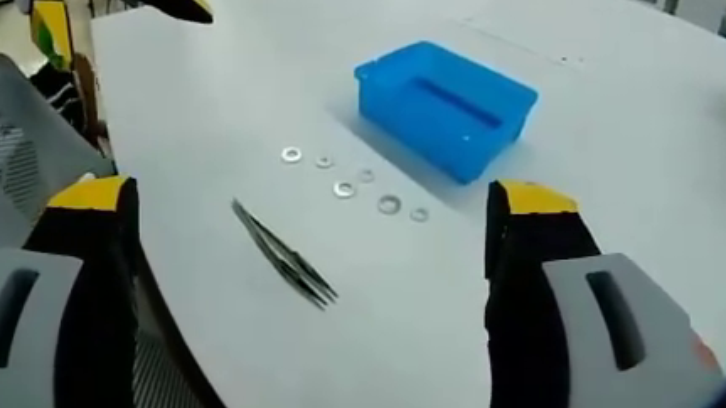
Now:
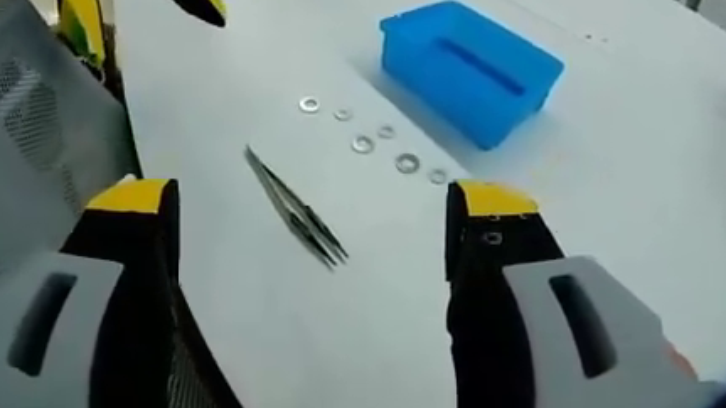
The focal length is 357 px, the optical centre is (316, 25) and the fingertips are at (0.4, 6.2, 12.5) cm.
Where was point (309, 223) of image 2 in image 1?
[298, 268]
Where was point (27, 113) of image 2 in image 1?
[16, 166]
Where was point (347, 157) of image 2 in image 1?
[330, 203]
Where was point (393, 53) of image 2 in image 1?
[369, 98]
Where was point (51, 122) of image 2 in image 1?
[38, 174]
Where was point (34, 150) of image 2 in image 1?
[26, 201]
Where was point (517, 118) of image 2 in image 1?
[495, 150]
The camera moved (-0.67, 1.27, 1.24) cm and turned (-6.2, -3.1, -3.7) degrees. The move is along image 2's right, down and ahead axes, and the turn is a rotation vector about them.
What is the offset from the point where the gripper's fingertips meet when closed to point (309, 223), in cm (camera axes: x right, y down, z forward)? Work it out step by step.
Match in image 1: (298, 268)
Lens distortion: too large to triangulate
Depth by eye ≈ 21.8 cm
Right of the camera ≈ -0.5 cm
Down from the camera ≈ 13.6 cm
Offset = (right, down, depth) - fingertips = (-0.5, 13.6, 21.8) - (0.4, 6.2, 12.5) = (-0.9, 7.4, 9.3) cm
Between the fingers? no
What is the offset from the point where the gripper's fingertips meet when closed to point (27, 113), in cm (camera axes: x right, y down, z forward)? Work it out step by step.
Match in image 1: (16, 166)
Lens distortion: too large to triangulate
Depth by eye ≈ 18.4 cm
Right of the camera ≈ -20.3 cm
Down from the camera ≈ 6.2 cm
Offset = (right, down, depth) - fingertips = (-20.3, 6.2, 18.4) - (0.4, 6.2, 12.5) = (-20.7, 0.0, 5.9) cm
Between the fingers? no
